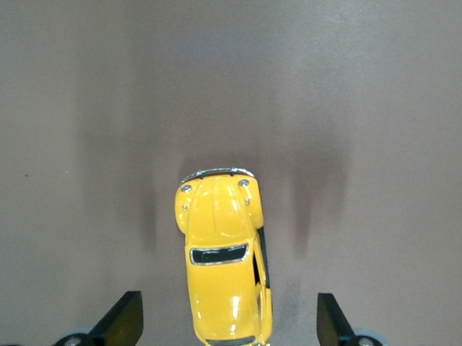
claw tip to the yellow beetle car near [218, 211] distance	5 centimetres.
